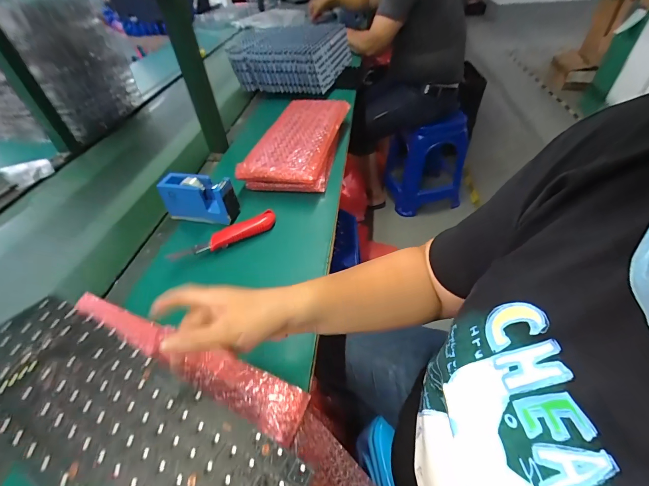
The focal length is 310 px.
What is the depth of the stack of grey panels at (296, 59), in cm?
108.4
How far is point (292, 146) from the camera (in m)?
0.715
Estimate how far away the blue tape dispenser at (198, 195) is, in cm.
58.1
